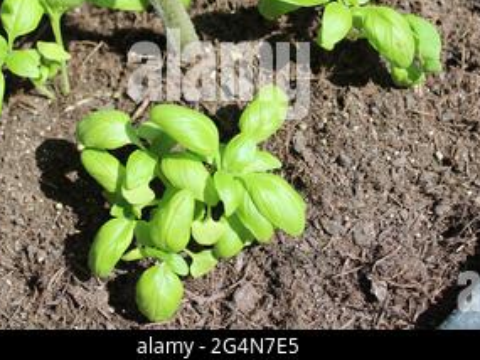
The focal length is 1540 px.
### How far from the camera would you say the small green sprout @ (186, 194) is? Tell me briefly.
Looks like 65.1 centimeters.

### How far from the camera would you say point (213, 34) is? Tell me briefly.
Looks like 75.7 centimeters.

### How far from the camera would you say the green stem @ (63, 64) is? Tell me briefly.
Looks like 72.6 centimeters.

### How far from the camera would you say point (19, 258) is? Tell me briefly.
Looks like 71.2 centimeters.

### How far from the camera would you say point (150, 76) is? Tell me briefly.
Looks like 74.7 centimeters.

